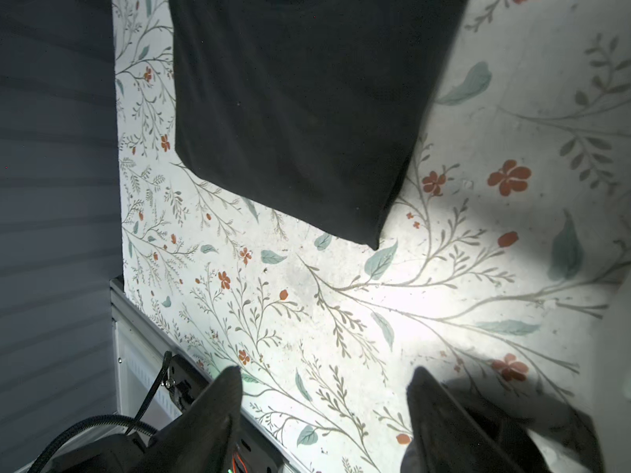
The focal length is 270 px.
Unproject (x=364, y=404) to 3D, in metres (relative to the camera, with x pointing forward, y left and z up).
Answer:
(0.202, -0.038, -0.119)

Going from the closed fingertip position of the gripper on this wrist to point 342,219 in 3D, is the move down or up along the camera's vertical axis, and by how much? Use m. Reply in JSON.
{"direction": "up", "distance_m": 0.059}

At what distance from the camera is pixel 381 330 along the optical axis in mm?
184

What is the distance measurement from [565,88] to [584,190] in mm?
43

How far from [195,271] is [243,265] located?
86 millimetres

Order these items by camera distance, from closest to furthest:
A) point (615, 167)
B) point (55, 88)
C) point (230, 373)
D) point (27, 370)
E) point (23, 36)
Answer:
point (230, 373) → point (615, 167) → point (23, 36) → point (55, 88) → point (27, 370)

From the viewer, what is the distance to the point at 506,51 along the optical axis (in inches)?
4.78

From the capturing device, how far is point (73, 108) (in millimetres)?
367

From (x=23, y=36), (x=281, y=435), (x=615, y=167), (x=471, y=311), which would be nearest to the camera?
(x=615, y=167)

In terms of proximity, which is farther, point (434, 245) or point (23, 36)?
point (23, 36)

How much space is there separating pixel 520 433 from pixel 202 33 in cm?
32.3

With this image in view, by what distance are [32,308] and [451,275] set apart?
1.826 feet

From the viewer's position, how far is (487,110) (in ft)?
0.425

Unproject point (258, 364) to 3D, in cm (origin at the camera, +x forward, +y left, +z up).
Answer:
(27.1, 5.7, -12.0)

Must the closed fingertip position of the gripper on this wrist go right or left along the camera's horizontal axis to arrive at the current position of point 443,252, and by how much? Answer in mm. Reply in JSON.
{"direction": "right", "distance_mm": 72}

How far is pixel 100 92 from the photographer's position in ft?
1.261

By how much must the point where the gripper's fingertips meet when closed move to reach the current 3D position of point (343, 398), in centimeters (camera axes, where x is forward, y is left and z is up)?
(11.8, -2.0, -7.2)

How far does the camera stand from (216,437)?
0.230ft

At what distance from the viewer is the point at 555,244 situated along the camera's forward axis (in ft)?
0.402

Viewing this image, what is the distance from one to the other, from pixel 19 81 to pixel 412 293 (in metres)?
0.483

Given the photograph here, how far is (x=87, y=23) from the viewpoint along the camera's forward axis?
1.148 feet

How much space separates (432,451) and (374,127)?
137 mm

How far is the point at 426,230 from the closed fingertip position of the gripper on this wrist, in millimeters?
102

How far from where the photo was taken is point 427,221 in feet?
0.510

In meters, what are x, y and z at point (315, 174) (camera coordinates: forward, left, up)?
(0.175, 0.000, 0.039)

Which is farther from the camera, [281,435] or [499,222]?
[281,435]

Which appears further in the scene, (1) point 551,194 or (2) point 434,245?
(2) point 434,245
